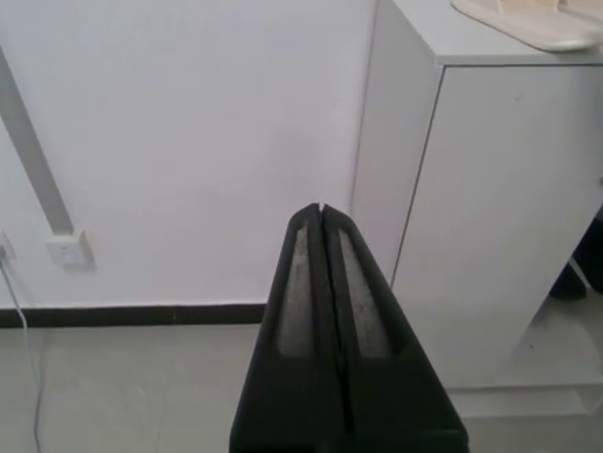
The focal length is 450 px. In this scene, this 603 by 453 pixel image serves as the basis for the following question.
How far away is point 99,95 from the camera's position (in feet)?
2.070

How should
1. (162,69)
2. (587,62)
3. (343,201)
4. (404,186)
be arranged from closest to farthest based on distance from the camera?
(587,62) → (404,186) → (162,69) → (343,201)

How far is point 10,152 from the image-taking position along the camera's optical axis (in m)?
0.668

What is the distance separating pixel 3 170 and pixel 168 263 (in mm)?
313

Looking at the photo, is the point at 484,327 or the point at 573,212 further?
the point at 484,327

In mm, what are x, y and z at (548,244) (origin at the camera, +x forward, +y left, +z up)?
(548, -297, -22)

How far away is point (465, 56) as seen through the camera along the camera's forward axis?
1.253ft

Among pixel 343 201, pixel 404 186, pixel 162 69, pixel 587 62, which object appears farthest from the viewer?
pixel 343 201

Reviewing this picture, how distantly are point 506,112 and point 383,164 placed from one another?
174 mm

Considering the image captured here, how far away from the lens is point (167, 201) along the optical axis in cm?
75.7

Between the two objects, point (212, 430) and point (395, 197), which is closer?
point (395, 197)

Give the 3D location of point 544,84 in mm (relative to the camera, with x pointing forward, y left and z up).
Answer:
(408, -215, 126)

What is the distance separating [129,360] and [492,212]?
74.2cm

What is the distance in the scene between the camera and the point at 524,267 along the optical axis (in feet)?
1.878

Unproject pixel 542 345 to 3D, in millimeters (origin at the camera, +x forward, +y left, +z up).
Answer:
(830, -441, -219)

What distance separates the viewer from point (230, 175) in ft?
2.411

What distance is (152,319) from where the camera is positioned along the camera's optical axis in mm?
930

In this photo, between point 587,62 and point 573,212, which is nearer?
point 587,62

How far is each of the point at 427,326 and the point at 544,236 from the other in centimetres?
19.7

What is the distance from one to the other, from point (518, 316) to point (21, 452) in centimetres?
86.5

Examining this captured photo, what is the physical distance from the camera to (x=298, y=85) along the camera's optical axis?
0.652 m

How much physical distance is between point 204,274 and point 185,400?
0.806 feet

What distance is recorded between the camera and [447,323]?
0.640m
